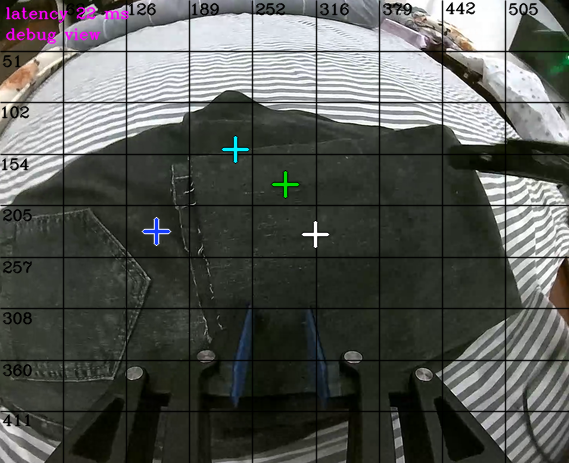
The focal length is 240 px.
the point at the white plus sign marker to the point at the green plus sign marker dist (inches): 1.4
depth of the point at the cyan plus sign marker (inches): 6.1
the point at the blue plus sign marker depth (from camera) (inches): 5.1
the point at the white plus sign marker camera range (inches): 5.3
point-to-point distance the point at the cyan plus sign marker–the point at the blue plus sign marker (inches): 2.9
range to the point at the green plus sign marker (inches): 5.7
